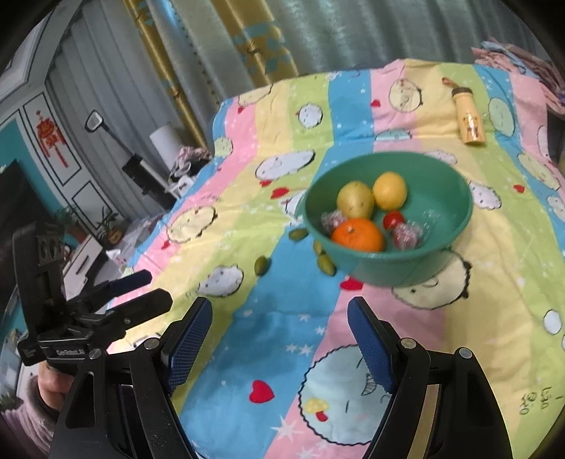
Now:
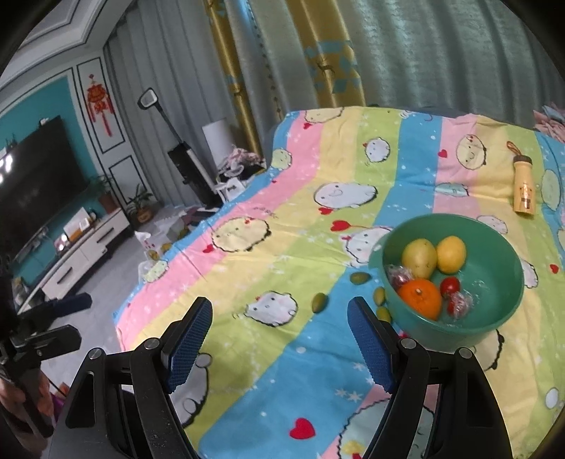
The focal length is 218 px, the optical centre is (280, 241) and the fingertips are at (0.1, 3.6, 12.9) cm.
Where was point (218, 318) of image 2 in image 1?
[176, 302]
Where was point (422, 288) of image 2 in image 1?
[354, 226]
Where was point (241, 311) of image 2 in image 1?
[193, 290]
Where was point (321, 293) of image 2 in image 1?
[262, 256]
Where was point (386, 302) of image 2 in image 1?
[324, 249]
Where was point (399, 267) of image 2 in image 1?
[332, 213]
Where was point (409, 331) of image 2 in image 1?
[354, 273]
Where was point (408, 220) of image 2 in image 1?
[335, 167]
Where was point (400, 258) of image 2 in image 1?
[335, 205]
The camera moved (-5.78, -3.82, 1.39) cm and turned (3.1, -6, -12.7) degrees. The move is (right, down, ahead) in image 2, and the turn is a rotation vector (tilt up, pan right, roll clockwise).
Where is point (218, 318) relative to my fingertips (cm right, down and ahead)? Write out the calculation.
In image 1: (176, 302)
Lens distortion: too large to triangulate
Depth ≈ 31.4 cm
Right of the camera ≈ -9.7 cm
Down from the camera ≈ 12.0 cm
From the fingertips = (right, down, depth) − fingertips = (-9.7, 12.0, 31.4) − (0.1, 3.6, 12.9) = (-9.8, 8.4, 18.5) cm
Between the fingers? no
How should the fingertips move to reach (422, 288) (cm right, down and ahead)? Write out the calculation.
In image 1: (354, 226)
Lens distortion: too large to triangulate
Depth ≈ 21.0 cm
Right of the camera ≈ 16.5 cm
Down from the camera ≈ 5.5 cm
From the fingertips = (right, down, depth) − fingertips = (16.5, 5.5, 21.0) − (0.1, 3.6, 12.9) = (16.4, 1.9, 8.1) cm
Between the fingers? no
